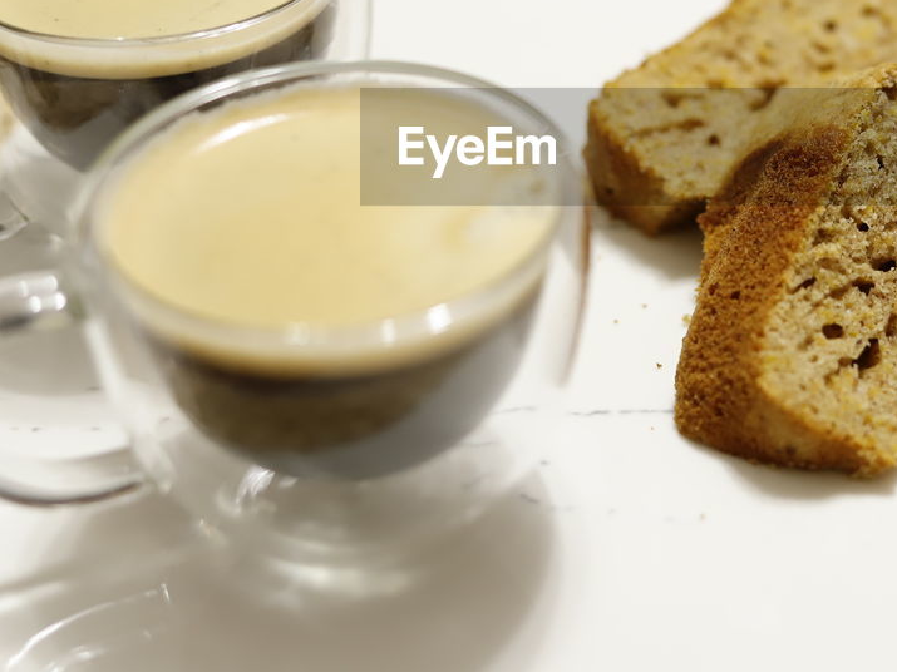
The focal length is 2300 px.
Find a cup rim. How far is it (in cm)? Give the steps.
Position in the image: (318, 334)
Edges: (77, 204), (582, 204)
Span in pixels = 582 − 77 = 505 px
True span ≈ 8.1 cm
Depth = focal length × true span ÷ span in pixels = 2300 × 8.1 ÷ 505 = 36.9 cm
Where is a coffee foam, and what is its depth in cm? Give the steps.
Position in the image: (307, 241)
Edges: (99, 216), (542, 273)
Span in pixels = √((542 − 99)² + (273 − 216)²) = 447 px
True span ≈ 7.2 cm
Depth = focal length × true span ÷ span in pixels = 2300 × 7.2 ÷ 447 = 37.0 cm
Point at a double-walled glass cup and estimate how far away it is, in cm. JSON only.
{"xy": [302, 381], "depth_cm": 35.2}
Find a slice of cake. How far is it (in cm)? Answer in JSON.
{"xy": [788, 49], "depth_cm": 48.8}
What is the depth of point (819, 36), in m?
0.491
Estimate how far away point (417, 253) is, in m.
0.370
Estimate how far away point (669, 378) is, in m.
0.425
